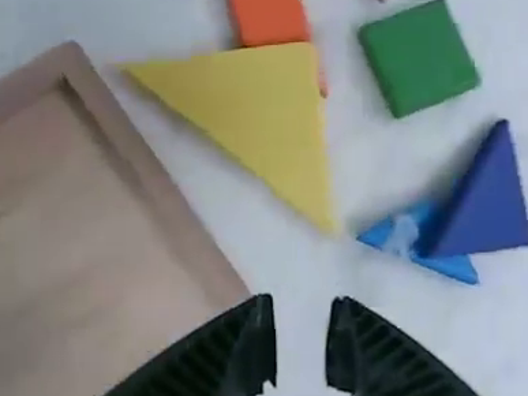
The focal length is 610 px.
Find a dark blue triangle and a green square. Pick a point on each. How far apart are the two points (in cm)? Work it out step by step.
Dark blue triangle: at (485, 200), depth ≈ 21.9 cm
Green square: at (419, 56), depth ≈ 22.5 cm
Difference in the image plane ≈ 5.7 cm
Depth difference = 22.5 - 21.9 = 0.6 cm
Straight-line distance = √(difference in the image plane² + depth difference²) = √(5.7² + 0.6²) = 5.7 cm
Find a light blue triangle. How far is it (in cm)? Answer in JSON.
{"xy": [409, 241], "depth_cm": 22.4}
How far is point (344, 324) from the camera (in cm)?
11.9
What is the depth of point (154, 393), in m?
0.097
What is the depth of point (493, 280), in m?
0.229
